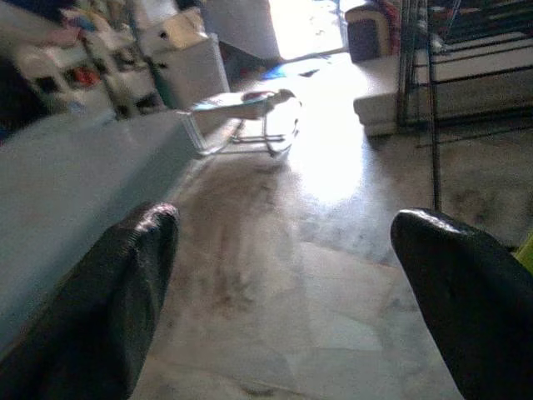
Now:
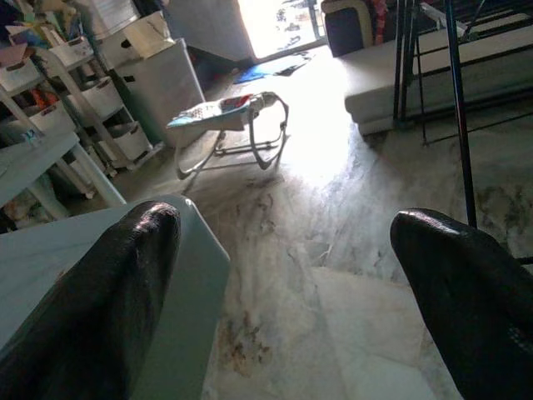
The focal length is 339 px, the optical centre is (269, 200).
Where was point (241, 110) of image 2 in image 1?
[257, 102]
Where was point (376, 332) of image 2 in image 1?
[344, 296]
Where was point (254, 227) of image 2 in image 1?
[256, 205]
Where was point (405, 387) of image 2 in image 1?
[359, 339]
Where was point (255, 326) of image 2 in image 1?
[244, 283]
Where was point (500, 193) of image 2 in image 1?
[477, 196]
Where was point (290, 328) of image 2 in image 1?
[273, 287]
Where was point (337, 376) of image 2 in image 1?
[305, 326]
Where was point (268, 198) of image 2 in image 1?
[273, 183]
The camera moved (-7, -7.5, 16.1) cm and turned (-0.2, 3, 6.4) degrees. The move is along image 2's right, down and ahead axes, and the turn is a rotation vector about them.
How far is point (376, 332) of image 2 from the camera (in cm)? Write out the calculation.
Match in image 1: (344, 296)
Lens distortion: small
Corrected for the turn = (344, 296) rotated by (0.2, -3, -6.4) degrees = (336, 286)
Parallax in y = 286 − 332 = -46 px
Pixels from centre = 286 − 200 = 86 px
Depth = (focal length × move down − pixels from centre × move ahead) / parallax = (339 × (-7.5) − 86 × 16.1) / (-46) = (-2542.5 − 1384.6) / (-46) = -3927.1 / (-46) = 85.4 cm
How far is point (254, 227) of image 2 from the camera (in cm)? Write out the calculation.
Match in image 1: (256, 205)
Lens distortion: small
Corrected for the turn = (256, 205) rotated by (0.2, -3, -6.4) degrees = (239, 206)
Parallax in y = 206 − 227 = -21 px
Pixels from centre = 206 − 200 = 6 px
Depth = (focal length × move down − pixels from centre × move ahead) / parallax = (339 × (-7.5) − 6 × 16.1) / (-21) = (-2542.5 − 96.6) / (-21) = -2639.1 / (-21) = 125.7 cm
